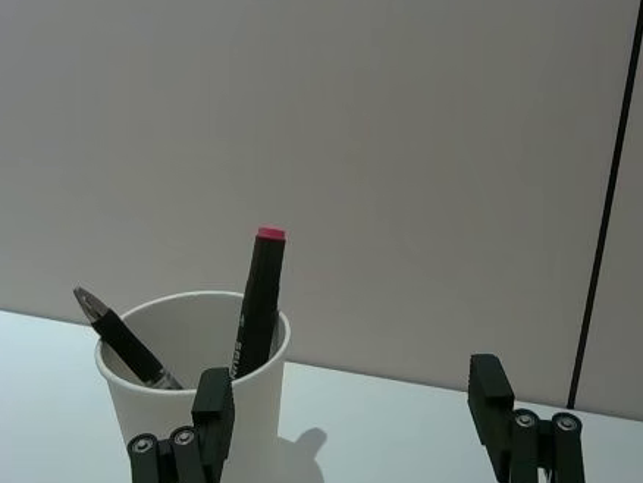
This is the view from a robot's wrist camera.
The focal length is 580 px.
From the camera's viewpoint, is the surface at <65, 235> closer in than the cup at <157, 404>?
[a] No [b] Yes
a
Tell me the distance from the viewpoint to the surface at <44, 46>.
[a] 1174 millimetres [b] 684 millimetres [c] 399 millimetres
c
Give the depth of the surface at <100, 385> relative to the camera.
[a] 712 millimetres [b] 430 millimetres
b
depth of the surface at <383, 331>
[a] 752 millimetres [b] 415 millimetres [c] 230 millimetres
b
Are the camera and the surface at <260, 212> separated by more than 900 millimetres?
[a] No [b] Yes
a
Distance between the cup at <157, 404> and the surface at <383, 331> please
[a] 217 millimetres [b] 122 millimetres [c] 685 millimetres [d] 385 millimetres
a
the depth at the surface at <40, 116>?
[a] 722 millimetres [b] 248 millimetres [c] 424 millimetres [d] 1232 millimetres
c
